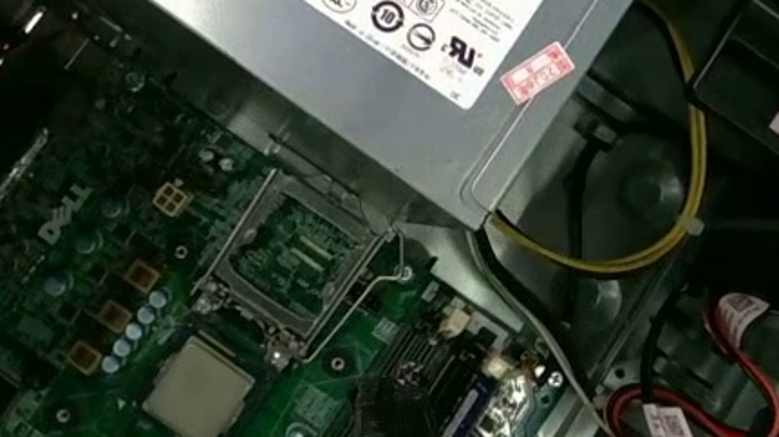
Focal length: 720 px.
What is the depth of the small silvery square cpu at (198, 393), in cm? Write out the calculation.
True size ≈ 3.6 cm
Endpoints: (170, 431), (229, 354)
Size in the image = √((229 - 170)² + (431 - 354)²) = 97 px
Depth = focal length × true size / size in the image = 720 × 3.6 / 97 = 26.7 cm
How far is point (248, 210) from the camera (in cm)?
26.3
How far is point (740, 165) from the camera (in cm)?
28.9
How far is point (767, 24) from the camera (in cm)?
15.5
